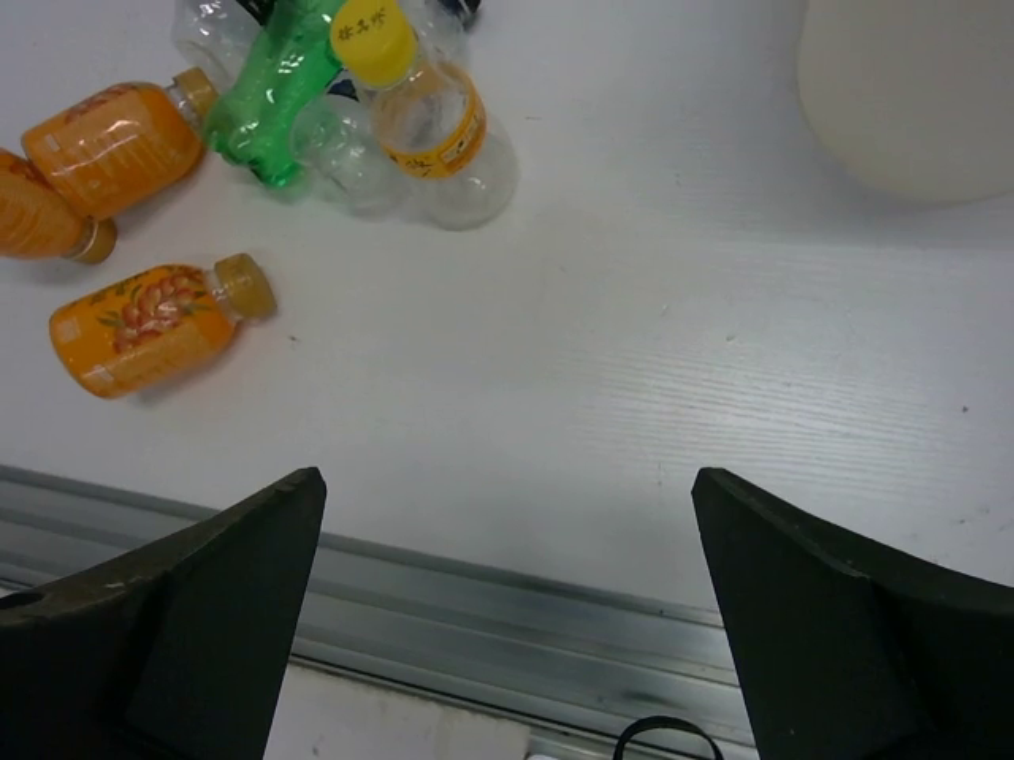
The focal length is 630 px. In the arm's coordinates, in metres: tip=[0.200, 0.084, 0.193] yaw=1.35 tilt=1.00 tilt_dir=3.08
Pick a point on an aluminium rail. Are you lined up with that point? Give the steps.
Aluminium rail: pixel (477, 608)
Spot straight below the gripper: (600, 476)
Gap right in the image ≈ -0.073 m
Gap up in the image ≈ -0.074 m
Image right, in the arm's axes = (cos(yaw), sin(yaw)) = (cos(1.35), sin(1.35)) = (0.219, 0.976)
Image up, in the arm's axes = (-sin(yaw), cos(yaw)) = (-0.976, 0.219)
Move = gap right · image right + gap up · image up = -0.073 · (0.219, 0.976) + (-0.074) · (-0.976, 0.219) = (0.056, -0.087) m
New position = tip + move = (0.200, 0.084) + (0.056, -0.087) = (0.256, -0.003) m
Length of the move = √(0.056² + (-0.087)²) = 0.103 m
Lined up (within 0.02 m)? 0.103 ≥ 0.02, so no
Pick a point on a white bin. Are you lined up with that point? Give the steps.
White bin: pixel (911, 95)
Spot straight below the gripper: (600, 476)
Gap right in the image ≈ 0.161 m
Gap up in the image ≈ 0.182 m
Image right, in the arm's axes = (cos(yaw), sin(yaw)) = (cos(1.35), sin(1.35)) = (0.219, 0.976)
Image up, in the arm's axes = (-sin(yaw), cos(yaw)) = (-0.976, 0.219)
Move = gap right · image right + gap up · image up = 0.161 · (0.219, 0.976) + 0.182 · (-0.976, 0.219) = (-0.142, 0.197) m
New position = tip + move = (0.200, 0.084) + (-0.142, 0.197) = (0.058, 0.281) m
Length of the move = √((-0.142)² + 0.197²) = 0.243 m
Lined up (within 0.02 m)? 0.243 ≥ 0.02, so no
